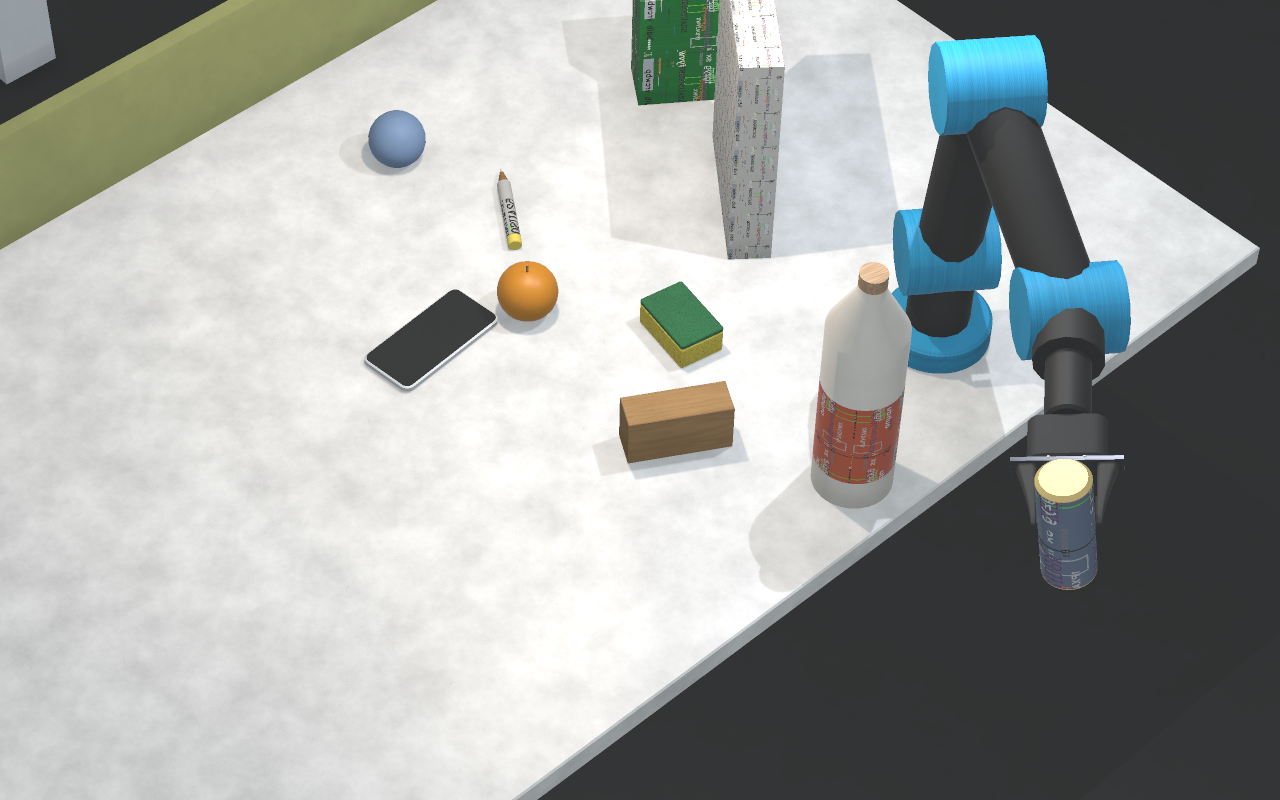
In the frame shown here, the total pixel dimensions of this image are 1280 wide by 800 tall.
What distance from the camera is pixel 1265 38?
15.591 ft

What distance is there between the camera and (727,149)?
3.40 metres

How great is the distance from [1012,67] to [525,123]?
79.8 cm

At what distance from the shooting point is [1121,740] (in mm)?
3850

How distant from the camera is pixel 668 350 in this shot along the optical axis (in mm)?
3345

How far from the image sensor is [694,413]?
3211 millimetres

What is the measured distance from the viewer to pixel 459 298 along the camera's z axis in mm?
3391

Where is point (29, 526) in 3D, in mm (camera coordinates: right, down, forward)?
(-636, 132, 3171)

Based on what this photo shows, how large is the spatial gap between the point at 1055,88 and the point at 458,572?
1.85 m

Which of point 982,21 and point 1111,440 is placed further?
point 982,21

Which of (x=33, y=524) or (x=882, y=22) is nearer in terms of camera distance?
(x=33, y=524)

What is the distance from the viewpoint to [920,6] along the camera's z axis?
4.79 meters

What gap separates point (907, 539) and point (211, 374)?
3.713 feet

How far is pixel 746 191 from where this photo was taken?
3.37 m

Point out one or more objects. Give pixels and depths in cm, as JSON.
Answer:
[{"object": "box", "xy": [748, 123], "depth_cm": 329.5}, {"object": "bottle", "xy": [861, 393], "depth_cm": 307.4}]

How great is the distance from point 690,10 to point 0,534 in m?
1.00

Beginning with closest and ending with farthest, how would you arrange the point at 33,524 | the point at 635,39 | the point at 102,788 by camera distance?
1. the point at 102,788
2. the point at 33,524
3. the point at 635,39

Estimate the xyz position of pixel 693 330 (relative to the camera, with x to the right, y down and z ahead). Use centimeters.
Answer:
(5.8, -7.6, 332.6)
